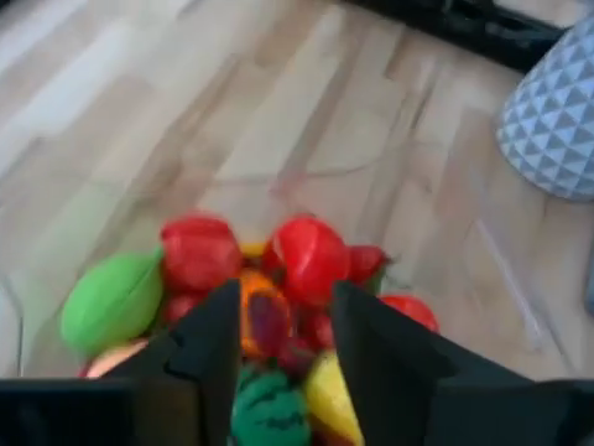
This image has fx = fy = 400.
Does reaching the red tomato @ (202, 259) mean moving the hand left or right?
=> left
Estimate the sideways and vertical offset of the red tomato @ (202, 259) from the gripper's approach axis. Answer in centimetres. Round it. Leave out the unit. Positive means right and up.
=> (-4, -4)
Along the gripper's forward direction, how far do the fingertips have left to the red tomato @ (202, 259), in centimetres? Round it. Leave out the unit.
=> 12
